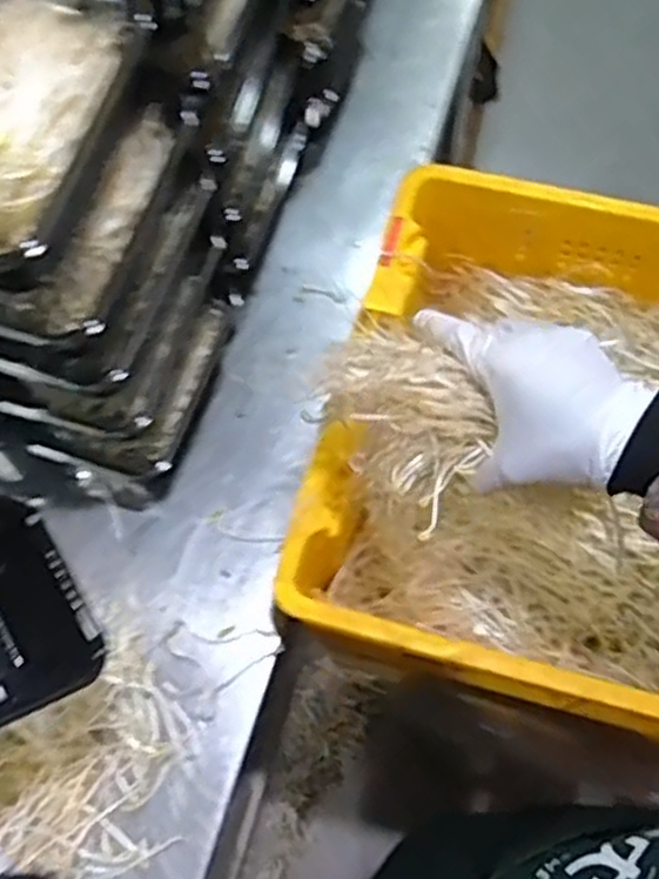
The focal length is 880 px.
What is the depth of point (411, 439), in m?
0.487
